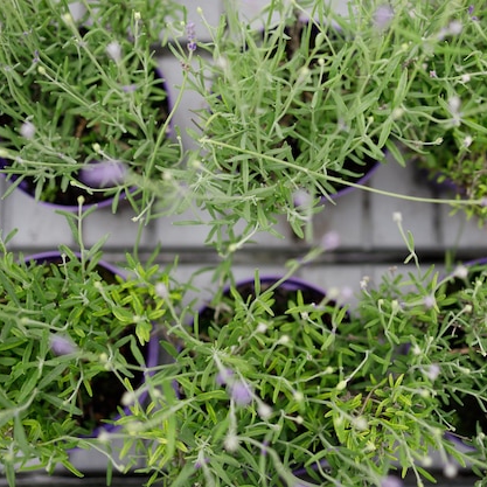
Say the depth of the purple plastic pot at column 87, row 173. Measure in cm. Answer in JSON.

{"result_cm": 65.8}

Depth of the surface at column 14, row 57 from the viewer? Measure in cm. Answer in JSON.

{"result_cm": 61.9}

Distance of the surface at column 65, row 196 from the lens? Measure in cm. Answer in JSON.

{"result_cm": 67.6}

Looking at this photo, what's the depth of the surface at column 147, row 14? Measure in cm. Answer in JSON.

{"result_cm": 63.5}

Let me check the distance from the purple plastic pot at column 87, row 173 to the surface at column 69, row 312. Measure in cm. Answer in JSON.

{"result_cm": 12.3}

